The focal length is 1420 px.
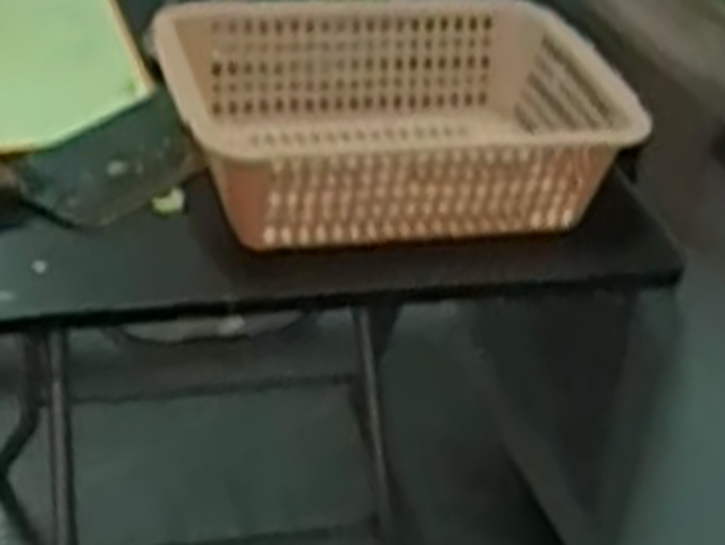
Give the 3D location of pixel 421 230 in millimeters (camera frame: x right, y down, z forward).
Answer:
(39, -28, 947)

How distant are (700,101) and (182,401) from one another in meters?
0.648

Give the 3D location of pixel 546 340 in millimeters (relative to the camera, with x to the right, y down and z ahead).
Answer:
(178, 66, 1369)

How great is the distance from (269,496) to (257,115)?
56.1cm

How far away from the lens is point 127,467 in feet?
4.655

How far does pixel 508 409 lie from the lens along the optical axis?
4.673ft

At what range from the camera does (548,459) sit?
1350mm

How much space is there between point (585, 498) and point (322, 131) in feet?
1.396

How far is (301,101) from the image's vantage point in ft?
3.500

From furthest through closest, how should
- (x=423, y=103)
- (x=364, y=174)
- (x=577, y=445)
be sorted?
(x=577, y=445)
(x=423, y=103)
(x=364, y=174)

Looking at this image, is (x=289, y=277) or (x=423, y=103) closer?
(x=289, y=277)

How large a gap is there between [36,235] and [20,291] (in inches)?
2.26

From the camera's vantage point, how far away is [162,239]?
36.49 inches

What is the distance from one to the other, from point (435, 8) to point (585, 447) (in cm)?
44.4

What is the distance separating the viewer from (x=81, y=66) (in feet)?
3.540

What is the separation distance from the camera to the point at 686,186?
98.4cm

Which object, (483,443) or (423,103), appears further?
(483,443)

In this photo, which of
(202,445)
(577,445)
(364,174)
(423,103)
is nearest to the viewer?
(364,174)

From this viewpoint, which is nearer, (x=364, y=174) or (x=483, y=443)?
(x=364, y=174)

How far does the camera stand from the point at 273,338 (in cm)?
136.2

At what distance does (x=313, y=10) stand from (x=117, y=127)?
0.542ft

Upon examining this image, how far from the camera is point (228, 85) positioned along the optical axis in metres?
1.034

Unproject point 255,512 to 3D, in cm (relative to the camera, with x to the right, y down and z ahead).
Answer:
(-11.3, 25.5, 150.6)
